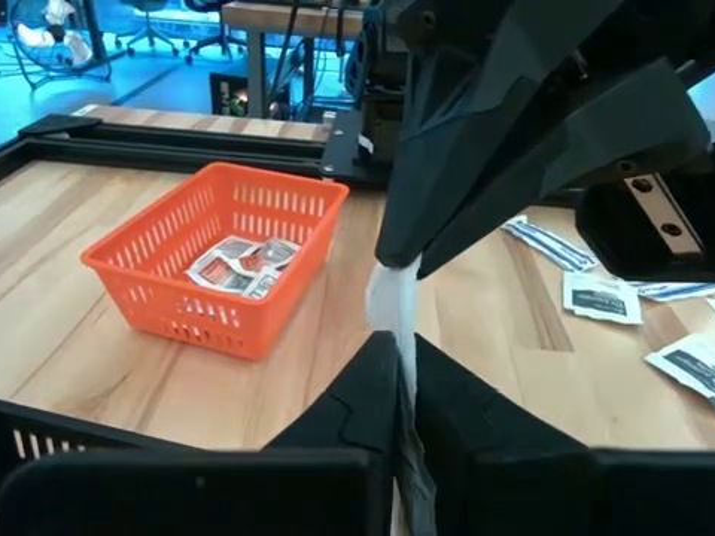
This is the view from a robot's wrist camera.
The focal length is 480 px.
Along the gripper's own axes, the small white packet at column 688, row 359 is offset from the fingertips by twenty-one centimetres to the right, eleven centimetres down and eighteen centimetres forward.
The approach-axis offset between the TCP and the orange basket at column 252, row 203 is twenty-nine centimetres.
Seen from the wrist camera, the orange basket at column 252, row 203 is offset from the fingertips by nine centimetres to the left.
